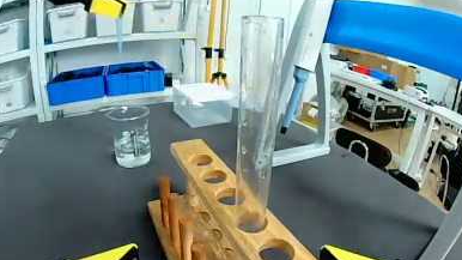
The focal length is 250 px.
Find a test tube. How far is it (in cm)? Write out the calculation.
Location: (259, 109)
Opposite edges: (236, 122), (277, 124)
Size in pixels = √((277 − 236)² + (124 − 122)²) = 41 px
Physical size ≈ 2.1 cm
Distance = focal length × physical size ÷ size in pixels = 250 × 2.1 ÷ 41 = 12.8 cm
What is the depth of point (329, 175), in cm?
38.4
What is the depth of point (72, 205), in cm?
28.2
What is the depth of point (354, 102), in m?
2.957
